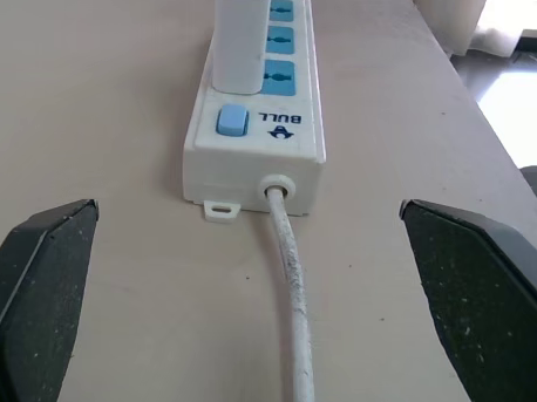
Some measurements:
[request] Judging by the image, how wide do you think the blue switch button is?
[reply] approximately 12 mm
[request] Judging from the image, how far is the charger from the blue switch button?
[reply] approximately 37 mm
